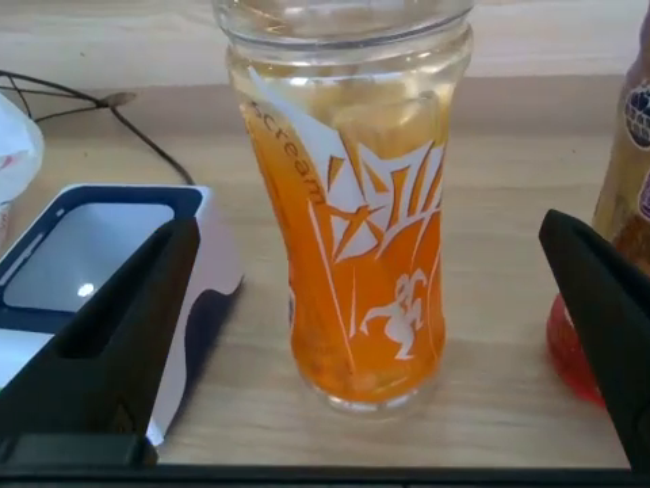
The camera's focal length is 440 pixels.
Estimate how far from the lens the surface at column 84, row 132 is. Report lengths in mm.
490 mm
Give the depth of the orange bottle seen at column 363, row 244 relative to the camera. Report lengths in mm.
136 mm
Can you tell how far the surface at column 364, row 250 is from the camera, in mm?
138 mm
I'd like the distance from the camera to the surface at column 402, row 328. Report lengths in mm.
164 mm
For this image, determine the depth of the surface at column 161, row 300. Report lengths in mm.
96 mm
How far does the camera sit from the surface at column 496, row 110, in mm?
404 mm
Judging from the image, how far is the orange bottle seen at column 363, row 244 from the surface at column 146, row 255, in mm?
63 mm
